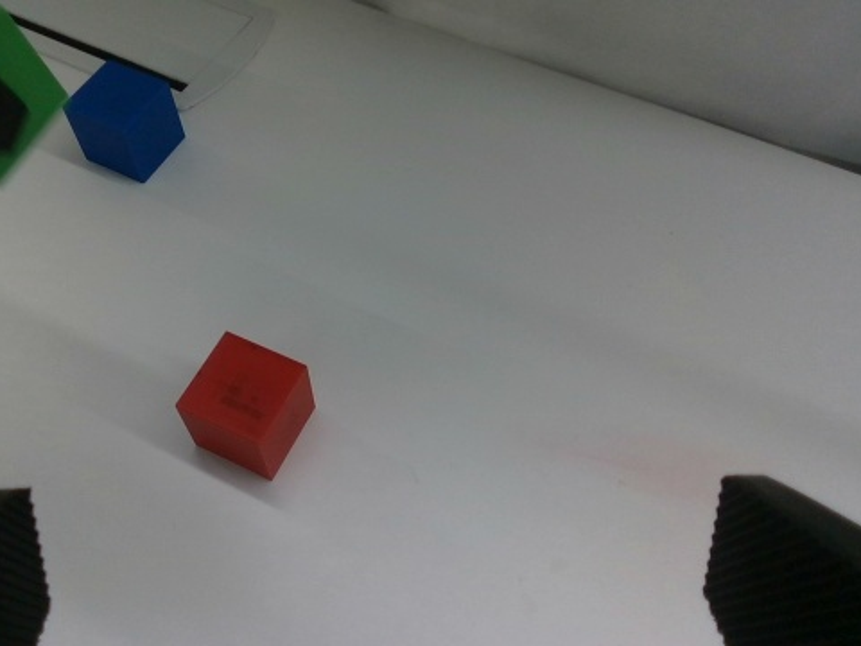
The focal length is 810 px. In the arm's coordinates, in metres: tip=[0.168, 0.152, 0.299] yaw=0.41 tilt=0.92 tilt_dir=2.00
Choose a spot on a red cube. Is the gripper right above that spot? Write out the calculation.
Red cube: at (246, 404)
Going straight down, the gripper lands: below the image
Offset right in the image ≈ -0.067 m
Offset up in the image ≈ 0.142 m
Image right, in the arm's axes = (cos(yaw), sin(yaw)) = (cos(0.41), sin(0.41)) = (0.917, 0.399)
Image up, in the arm's axes = (-sin(yaw), cos(yaw)) = (-0.399, 0.917)
Move = offset right × image right + offset up × image up = -0.067 × (0.917, 0.399) + 0.142 × (-0.399, 0.917) = (-0.118, 0.103) m
Goal = tip + move = (0.168, 0.152) + (-0.118, 0.103) = (0.050, 0.255) m
Distance to move = √((-0.118)² + 0.103²) = 0.157 m
Lined up (within 0.02 m)? 0.157 ≥ 0.02, so no
